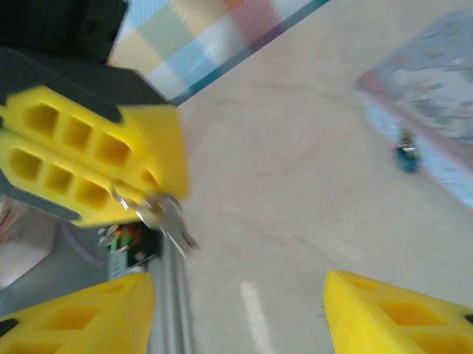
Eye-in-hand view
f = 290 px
- For a loop over y counting up from 0 in top-left-origin pixel coordinates, which is reached first, the padlock seen at column 404, row 153 or the key seen at column 168, row 220?
Options: the padlock | the key
- the padlock
- Is pulling the key seen at column 168, row 220 to the right in the photo a way to move it away from the padlock seen at column 404, row 153?
Options: yes | no
- no
- Turn this picture through a half turn: is the pale blue tin seen at column 436, row 111 then on the left or right of it?
Options: right | left
- left
- Viewing this photo on a small screen that starts at the top and scrolls down, which of the key seen at column 168, row 220 or the padlock seen at column 404, row 153 comes into view last?
Options: the padlock | the key
- the key
- Holding the padlock seen at column 404, row 153 still, which way must the gripper be shifted, left or right as the camera sees it, to end up at the padlock seen at column 404, row 153?
Options: left | right
- right
